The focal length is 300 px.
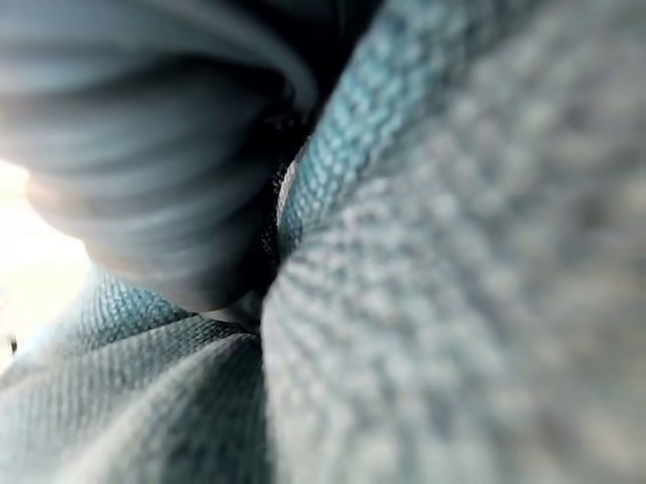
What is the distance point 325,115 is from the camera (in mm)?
45

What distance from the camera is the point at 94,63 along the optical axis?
37mm

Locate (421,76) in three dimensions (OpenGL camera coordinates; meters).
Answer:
(0.013, 0.022, -0.037)

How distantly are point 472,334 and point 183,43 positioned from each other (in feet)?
0.153

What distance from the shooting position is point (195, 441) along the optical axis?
38mm

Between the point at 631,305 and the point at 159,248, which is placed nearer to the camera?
the point at 631,305

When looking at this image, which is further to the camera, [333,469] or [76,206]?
[76,206]

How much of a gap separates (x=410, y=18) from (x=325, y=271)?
3.2 cm

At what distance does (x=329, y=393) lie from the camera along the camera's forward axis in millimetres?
36

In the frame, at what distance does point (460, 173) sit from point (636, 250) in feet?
0.053

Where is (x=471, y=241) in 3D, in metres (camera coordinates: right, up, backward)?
(0.016, 0.001, -0.032)

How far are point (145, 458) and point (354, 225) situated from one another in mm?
39

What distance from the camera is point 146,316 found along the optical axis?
0.235 ft

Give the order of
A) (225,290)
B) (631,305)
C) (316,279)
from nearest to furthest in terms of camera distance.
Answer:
1. (631,305)
2. (316,279)
3. (225,290)

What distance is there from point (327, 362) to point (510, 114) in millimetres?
33

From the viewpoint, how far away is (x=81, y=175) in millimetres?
48

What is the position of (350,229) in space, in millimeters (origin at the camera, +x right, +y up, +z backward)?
(5, 3, -42)

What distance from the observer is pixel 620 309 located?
0.023 metres

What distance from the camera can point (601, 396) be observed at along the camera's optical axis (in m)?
0.023

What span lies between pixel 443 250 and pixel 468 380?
1.3cm

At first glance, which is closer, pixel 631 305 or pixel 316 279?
pixel 631 305

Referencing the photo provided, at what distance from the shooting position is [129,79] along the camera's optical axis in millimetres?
39

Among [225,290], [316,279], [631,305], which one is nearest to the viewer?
[631,305]
